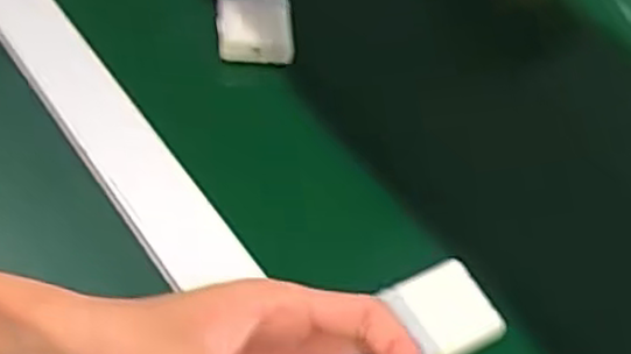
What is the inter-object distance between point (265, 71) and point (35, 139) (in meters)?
0.145

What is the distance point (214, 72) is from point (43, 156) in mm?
121

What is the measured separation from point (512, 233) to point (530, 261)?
29 millimetres

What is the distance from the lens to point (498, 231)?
81.3cm

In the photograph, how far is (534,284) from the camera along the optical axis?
79.1cm

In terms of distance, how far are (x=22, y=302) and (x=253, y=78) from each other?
243mm

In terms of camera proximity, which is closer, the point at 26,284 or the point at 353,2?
the point at 26,284

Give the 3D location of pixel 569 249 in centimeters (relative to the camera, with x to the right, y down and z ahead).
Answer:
(21.8, 6.3, 77.6)

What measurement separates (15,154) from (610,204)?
0.483 metres

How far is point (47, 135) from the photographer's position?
0.501m

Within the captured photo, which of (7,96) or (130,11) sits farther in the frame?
(130,11)

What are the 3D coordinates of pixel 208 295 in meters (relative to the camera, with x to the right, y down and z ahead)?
(-0.043, 0.047, 0.357)

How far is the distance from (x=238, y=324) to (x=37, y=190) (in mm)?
200

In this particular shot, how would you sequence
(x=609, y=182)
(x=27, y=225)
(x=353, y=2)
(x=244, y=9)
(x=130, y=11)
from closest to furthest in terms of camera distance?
(x=27, y=225), (x=244, y=9), (x=130, y=11), (x=609, y=182), (x=353, y=2)

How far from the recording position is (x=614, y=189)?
736 millimetres

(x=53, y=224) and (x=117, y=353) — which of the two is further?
(x=53, y=224)

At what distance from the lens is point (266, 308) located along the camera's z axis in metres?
0.352

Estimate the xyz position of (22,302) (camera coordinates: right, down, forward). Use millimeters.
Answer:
(-119, 51, 361)

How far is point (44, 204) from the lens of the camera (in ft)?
1.601

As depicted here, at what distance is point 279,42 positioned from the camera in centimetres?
54.5

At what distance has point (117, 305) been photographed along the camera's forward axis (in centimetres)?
36.0

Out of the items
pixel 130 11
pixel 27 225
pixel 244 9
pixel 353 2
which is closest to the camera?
pixel 27 225

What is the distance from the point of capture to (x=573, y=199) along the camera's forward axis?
0.770m
